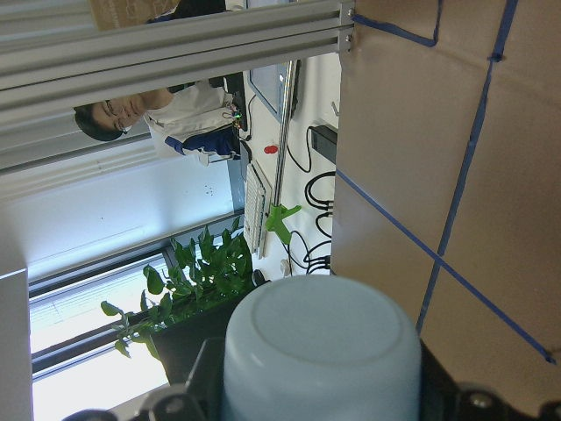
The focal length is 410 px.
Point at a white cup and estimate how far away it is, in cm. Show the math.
Location: (322, 348)
Endpoints: (225, 348), (420, 348)
Apparent size = 420 − 225 = 195 px
Physical size ≈ 5.6 cm
Depth = focal length × physical size ÷ apparent size = 410 × 5.6 ÷ 195 = 11.8 cm
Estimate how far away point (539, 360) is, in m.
0.429
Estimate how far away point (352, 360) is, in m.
0.105
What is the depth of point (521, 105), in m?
0.359
